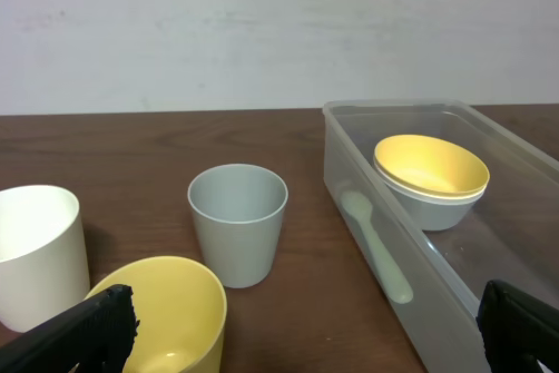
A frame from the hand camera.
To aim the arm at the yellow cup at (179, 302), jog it 3.0 inches to the left and 4.1 inches down.
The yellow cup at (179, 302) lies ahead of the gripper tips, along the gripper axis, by 4.0 inches.
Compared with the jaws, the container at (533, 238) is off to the right.
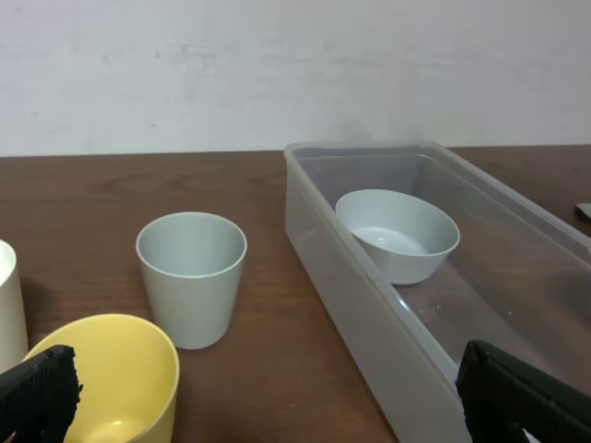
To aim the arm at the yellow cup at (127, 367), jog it 3.0 inches to the left and 4.2 inches down.
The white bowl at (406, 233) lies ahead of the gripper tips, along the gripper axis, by 12.0 inches.
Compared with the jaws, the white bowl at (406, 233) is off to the right.
